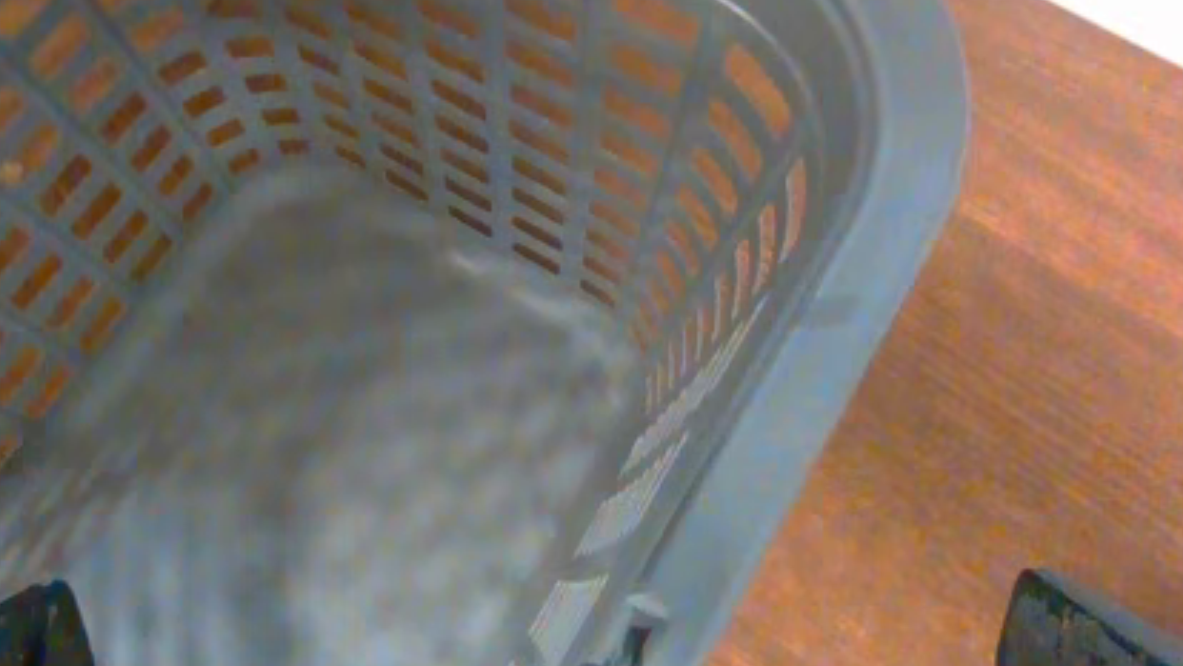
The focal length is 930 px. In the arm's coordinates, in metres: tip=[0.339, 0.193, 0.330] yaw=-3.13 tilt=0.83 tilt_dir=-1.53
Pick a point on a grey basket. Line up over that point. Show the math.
Grey basket: pixel (658, 155)
Going straight down, the gripper lands at: (560, 641)
Gap right in the picture: about 0.030 m
Gap up in the picture: about 0.155 m
Picture right, in the arm's axes = (cos(yaw), sin(yaw)) = (cos(-3.13), sin(-3.13)) = (-1.000, -0.012)
Picture up, in the arm's axes = (-sin(yaw), cos(yaw)) = (0.012, -1.000)
Move = gap right * picture right + gap up * picture up = 0.030 * (-1.000, -0.012) + 0.155 * (0.012, -1.000) = (-0.028, -0.155) m
New position = tip + move = (0.339, 0.193) + (-0.028, -0.155) = (0.311, 0.038) m
Distance to move = sqrt((-0.028)^2 + (-0.155)^2) = 0.158 m
Lined up already (within 0.02 m)? 0.158 >= 0.02, so no
